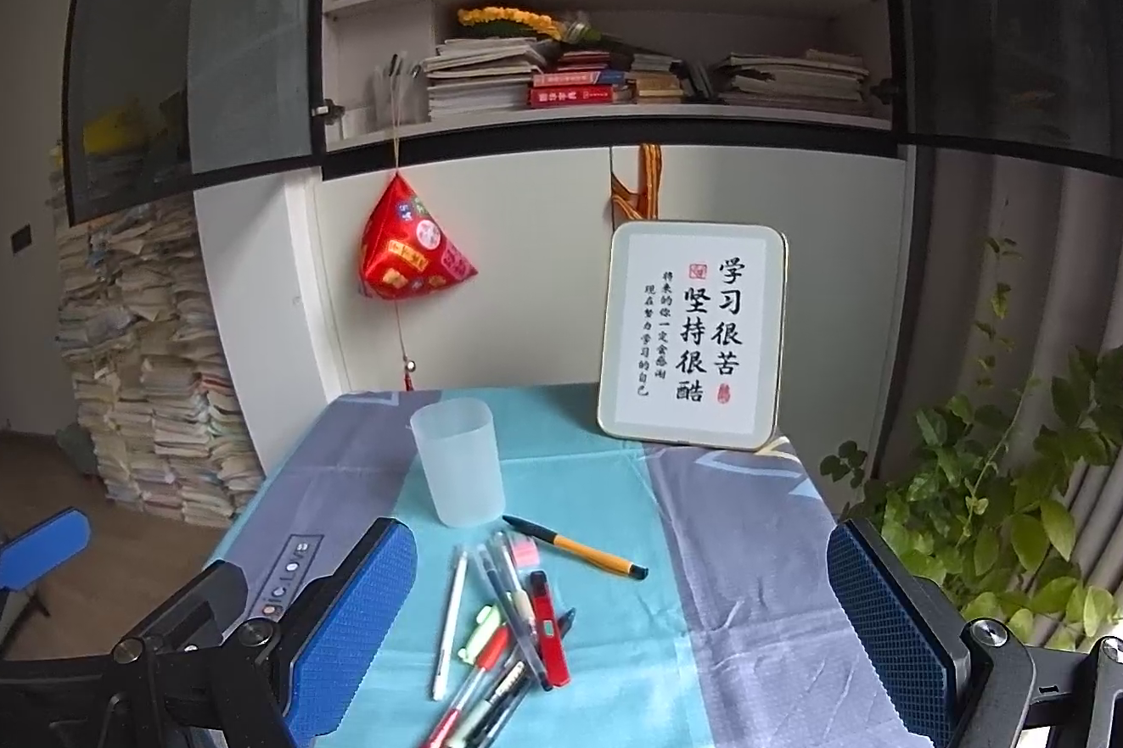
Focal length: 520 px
Prompt: I'm curious how long the cup is. Answer in cm.
Response: 11.9 cm

Prompt: How far does the cup lie from the point of view of this shot (cm)?
Response: 41.2 cm

